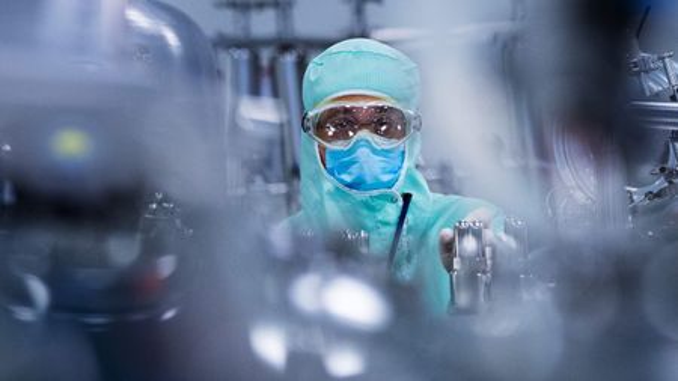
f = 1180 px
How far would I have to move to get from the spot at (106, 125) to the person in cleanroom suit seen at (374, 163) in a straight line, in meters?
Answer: 0.4 meters
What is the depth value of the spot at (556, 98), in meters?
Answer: 1.7 meters
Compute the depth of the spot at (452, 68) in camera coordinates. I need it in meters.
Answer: 1.7 meters
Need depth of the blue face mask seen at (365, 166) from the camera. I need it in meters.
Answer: 1.7 meters
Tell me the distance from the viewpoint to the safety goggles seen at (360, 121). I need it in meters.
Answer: 1.7 meters
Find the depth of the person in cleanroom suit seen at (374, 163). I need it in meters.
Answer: 1.7 meters
